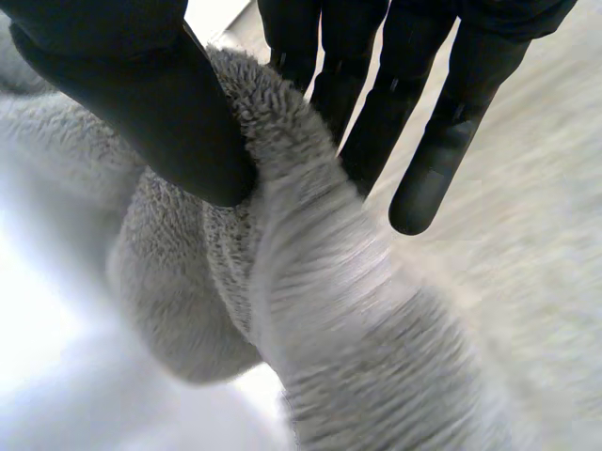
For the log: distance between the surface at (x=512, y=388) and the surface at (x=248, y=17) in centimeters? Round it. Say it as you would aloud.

Ninety-four centimetres.

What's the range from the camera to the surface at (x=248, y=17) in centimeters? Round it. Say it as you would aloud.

Ninety centimetres.

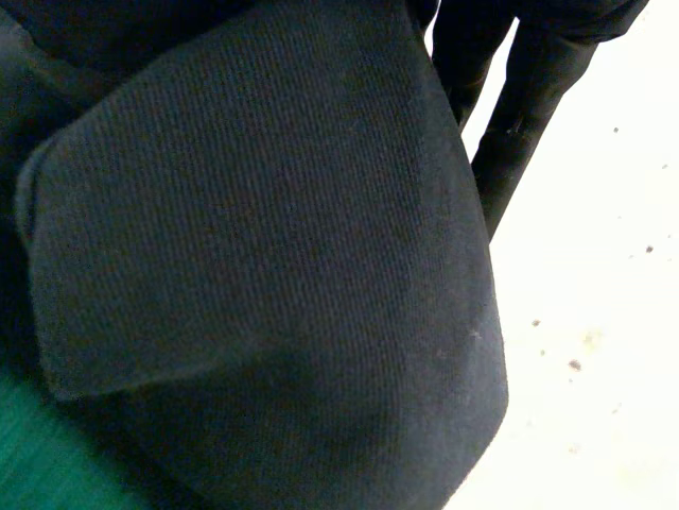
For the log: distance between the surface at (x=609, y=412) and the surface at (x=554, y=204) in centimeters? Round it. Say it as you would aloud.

Twenty-one centimetres.

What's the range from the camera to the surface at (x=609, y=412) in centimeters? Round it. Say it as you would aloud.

Thirty-nine centimetres.

